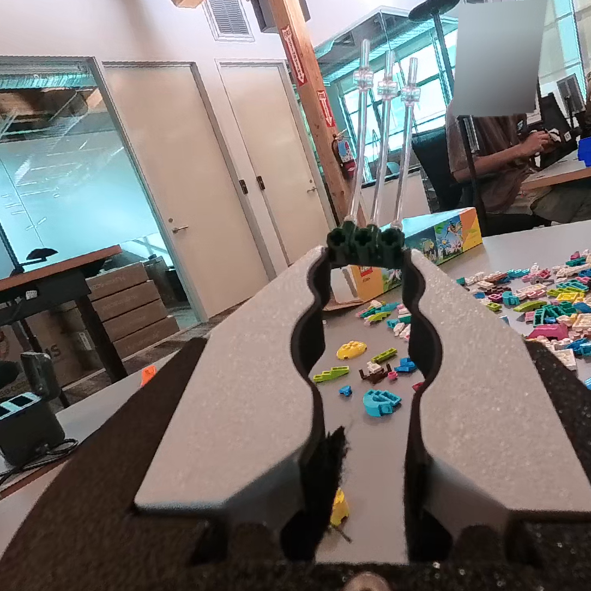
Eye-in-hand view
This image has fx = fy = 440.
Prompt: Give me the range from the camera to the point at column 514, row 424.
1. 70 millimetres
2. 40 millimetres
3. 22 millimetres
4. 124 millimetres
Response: 1

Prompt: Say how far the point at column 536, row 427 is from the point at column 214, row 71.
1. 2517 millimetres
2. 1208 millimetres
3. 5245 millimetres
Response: 3

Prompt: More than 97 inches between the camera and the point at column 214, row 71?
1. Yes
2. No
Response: 1

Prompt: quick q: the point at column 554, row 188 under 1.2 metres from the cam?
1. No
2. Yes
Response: 1

